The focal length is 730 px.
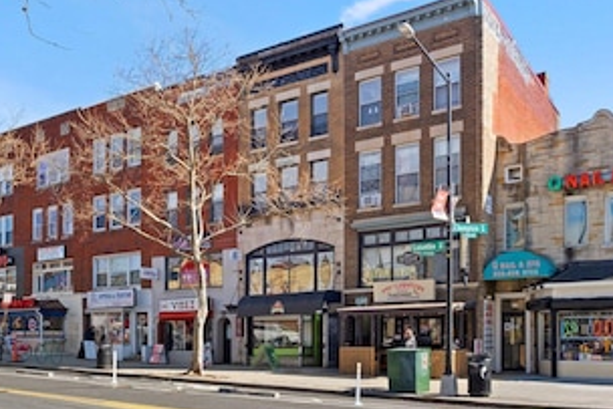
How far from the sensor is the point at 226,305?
33.5 metres

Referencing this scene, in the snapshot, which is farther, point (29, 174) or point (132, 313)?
point (29, 174)

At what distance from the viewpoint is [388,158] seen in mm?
30432

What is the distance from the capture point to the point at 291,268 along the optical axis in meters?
32.5

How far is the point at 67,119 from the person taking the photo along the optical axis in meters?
43.2

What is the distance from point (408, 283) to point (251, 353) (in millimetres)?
8532

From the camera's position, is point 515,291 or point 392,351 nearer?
point 392,351

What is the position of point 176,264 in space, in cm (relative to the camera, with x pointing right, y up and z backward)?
(-657, -305, -3649)

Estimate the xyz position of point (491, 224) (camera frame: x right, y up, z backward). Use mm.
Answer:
(6901, -798, -28232)

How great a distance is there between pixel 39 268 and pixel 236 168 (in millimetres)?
18808

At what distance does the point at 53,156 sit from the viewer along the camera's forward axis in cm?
4351

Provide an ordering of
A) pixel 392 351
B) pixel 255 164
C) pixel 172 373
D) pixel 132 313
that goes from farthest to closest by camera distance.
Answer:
pixel 132 313 → pixel 255 164 → pixel 172 373 → pixel 392 351

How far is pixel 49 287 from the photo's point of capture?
4300 cm

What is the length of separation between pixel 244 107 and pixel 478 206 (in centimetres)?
1236

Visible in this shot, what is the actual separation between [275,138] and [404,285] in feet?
31.3

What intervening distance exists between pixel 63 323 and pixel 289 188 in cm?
1749

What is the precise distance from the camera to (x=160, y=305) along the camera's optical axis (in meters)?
36.1

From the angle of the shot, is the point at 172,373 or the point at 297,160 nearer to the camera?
the point at 172,373

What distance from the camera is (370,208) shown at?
30.5 meters

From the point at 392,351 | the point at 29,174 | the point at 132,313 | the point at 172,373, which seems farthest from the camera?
the point at 29,174

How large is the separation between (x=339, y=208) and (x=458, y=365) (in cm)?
855

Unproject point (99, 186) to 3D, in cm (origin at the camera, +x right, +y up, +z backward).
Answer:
(-1155, 100, -4044)

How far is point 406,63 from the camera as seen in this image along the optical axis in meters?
30.6
